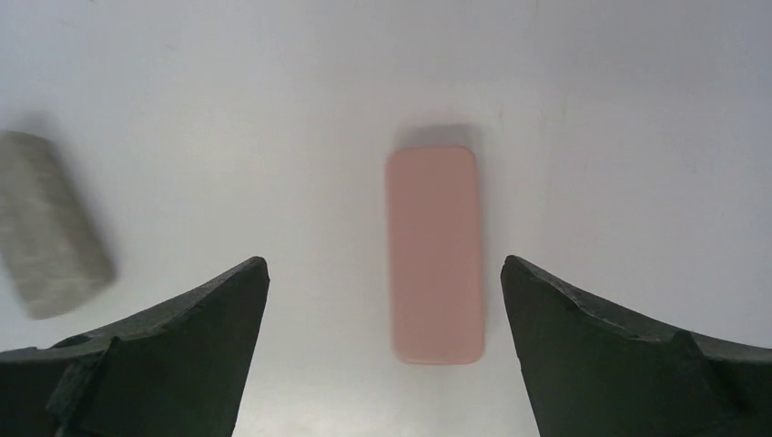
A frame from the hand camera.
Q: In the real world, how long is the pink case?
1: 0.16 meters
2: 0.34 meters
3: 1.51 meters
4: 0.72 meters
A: 1
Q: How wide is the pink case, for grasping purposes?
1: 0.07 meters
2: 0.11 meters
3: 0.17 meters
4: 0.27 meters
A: 1
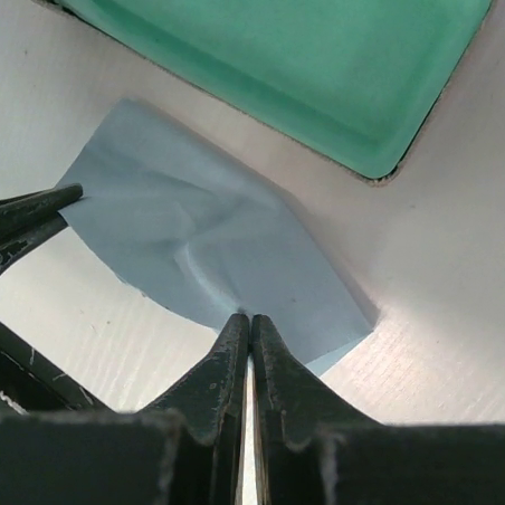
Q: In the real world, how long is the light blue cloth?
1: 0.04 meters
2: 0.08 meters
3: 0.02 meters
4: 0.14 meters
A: 4
